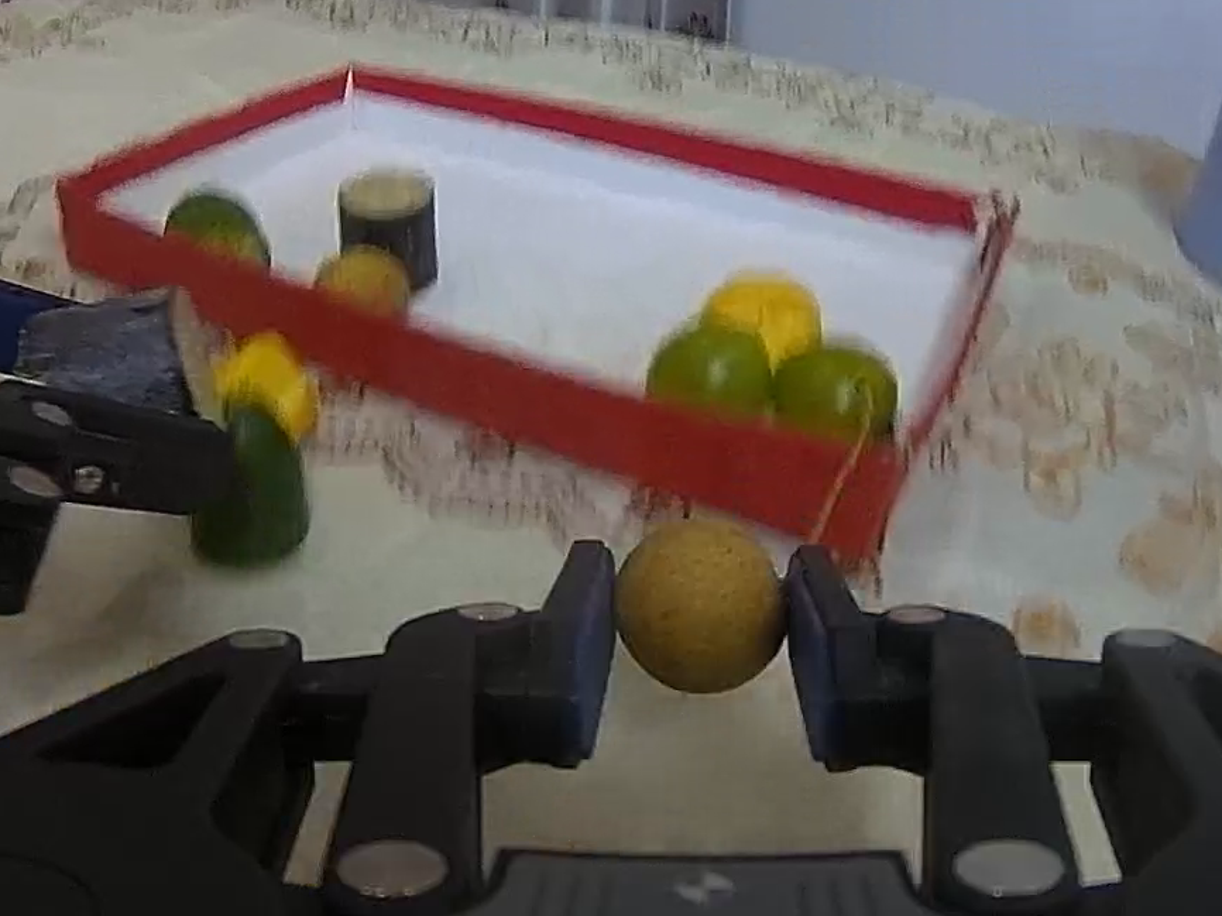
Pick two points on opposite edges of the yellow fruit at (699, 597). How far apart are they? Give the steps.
Real size ~ 2.3 cm
Edges: (699, 520), (699, 693)
Size in the image = 693 - 520 = 173 px
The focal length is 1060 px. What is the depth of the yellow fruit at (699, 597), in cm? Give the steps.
Distance from the camera = focal length * real size / size in the image = 1060 * 2.3 / 173 = 14.1 cm
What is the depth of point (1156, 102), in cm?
110.5
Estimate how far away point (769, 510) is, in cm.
26.7
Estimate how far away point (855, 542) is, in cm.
26.1
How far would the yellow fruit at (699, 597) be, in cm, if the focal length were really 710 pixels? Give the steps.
Distance from the camera = focal length * real size / size in the image = 710 * 2.3 / 173 = 9.4 cm
